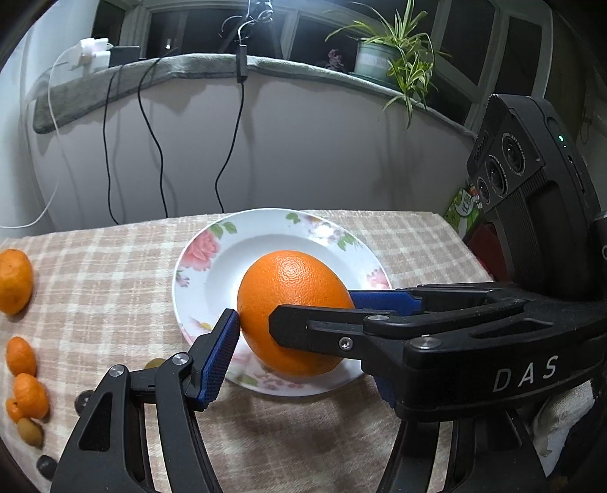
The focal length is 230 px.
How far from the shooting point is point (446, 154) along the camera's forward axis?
537 millimetres

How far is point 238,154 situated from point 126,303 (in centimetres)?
32.9

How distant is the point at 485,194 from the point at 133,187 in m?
0.511

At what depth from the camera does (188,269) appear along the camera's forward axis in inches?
6.62

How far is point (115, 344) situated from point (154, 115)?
35.1cm

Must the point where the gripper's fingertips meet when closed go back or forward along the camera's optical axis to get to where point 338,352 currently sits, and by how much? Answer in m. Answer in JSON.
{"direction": "back", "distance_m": 0.056}

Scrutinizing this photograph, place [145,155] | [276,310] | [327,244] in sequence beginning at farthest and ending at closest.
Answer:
[145,155] > [327,244] > [276,310]

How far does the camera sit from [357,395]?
0.491 ft

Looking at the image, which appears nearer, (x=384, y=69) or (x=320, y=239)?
(x=320, y=239)

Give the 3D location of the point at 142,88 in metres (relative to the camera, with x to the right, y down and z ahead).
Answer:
(-0.249, -0.259, 0.237)

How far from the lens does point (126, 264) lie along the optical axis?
0.616 feet

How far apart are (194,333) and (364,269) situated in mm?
156

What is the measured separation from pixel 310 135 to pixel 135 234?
0.352m

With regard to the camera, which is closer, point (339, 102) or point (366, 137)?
point (339, 102)

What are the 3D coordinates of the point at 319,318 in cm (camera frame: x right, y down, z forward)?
(0.8, 2.5, 8.4)

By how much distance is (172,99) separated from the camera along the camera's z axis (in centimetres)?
27.8

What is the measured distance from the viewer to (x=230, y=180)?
0.430m

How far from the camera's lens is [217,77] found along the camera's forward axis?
0.909ft

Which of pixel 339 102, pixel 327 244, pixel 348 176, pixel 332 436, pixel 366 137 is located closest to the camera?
pixel 332 436

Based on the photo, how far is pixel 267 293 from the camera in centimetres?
10.9

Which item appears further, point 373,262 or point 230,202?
point 230,202

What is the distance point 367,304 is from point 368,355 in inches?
3.13

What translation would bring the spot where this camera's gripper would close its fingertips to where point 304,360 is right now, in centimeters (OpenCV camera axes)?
(0.3, 1.8, -2.5)

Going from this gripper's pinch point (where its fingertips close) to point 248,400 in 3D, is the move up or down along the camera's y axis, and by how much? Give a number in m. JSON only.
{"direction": "down", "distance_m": 0.068}

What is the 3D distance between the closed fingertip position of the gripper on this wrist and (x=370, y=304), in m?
0.045

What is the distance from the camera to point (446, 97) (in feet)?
3.743

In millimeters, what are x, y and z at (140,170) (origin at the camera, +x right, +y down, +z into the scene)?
(-296, -151, 342)
